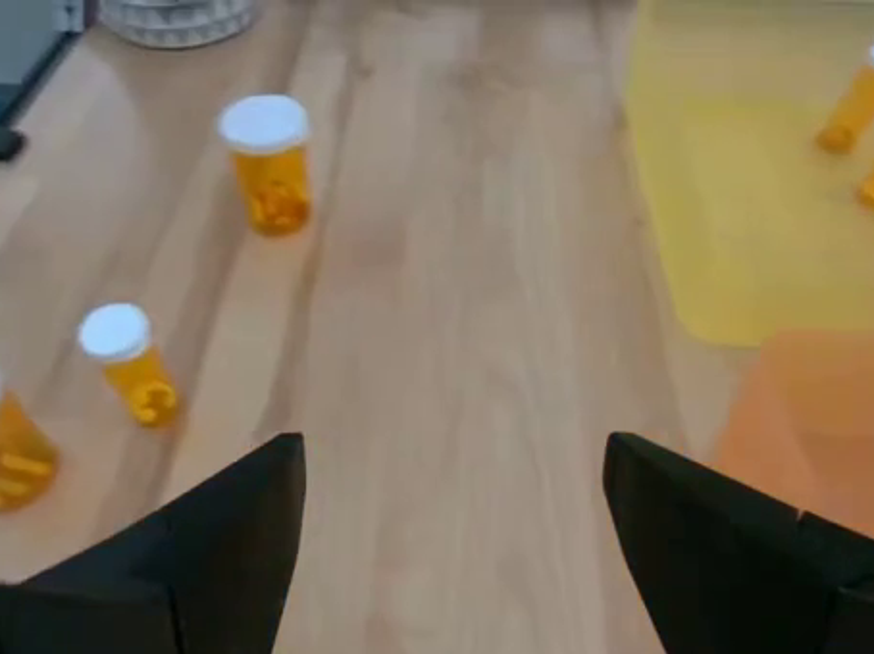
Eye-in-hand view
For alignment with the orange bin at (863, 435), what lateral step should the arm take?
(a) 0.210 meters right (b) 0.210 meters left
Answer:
a
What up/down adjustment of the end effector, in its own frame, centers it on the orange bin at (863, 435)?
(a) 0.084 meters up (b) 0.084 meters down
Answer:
b
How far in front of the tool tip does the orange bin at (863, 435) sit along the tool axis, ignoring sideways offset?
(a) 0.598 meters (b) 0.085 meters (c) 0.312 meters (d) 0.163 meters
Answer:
d
